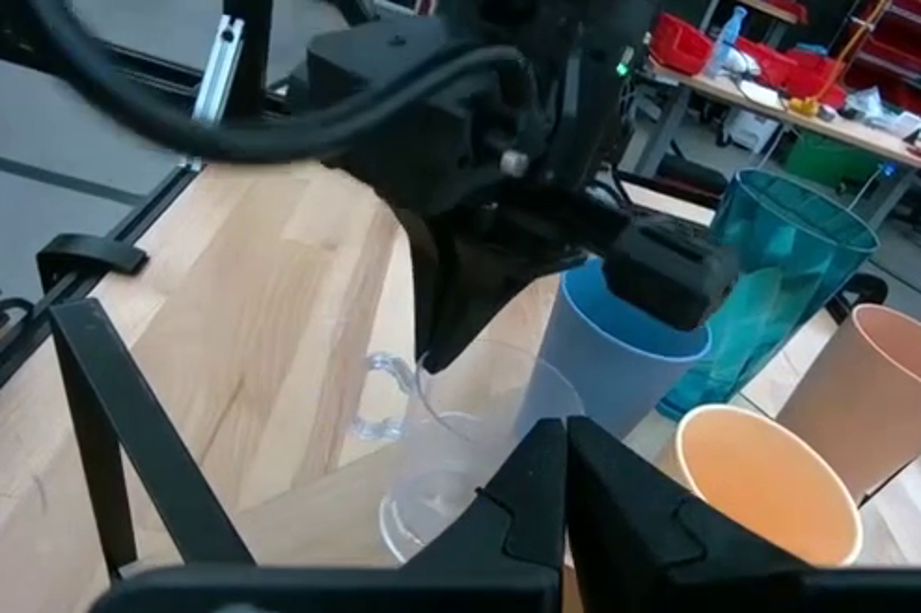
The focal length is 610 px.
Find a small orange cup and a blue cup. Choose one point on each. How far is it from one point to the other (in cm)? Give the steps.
Small orange cup: at (742, 463), depth ≈ 29.1 cm
Blue cup: at (621, 356), depth ≈ 27.3 cm
Offset in the image plane ≈ 8.1 cm
Depth offset = 29.1 − 27.3 = 1.8 cm
Distance = √(offset in the image plane² + depth offset²) = √(8.1² + 1.8²) = 8.3 cm
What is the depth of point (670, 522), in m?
0.066
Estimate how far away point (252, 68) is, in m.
0.587
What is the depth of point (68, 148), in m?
1.923
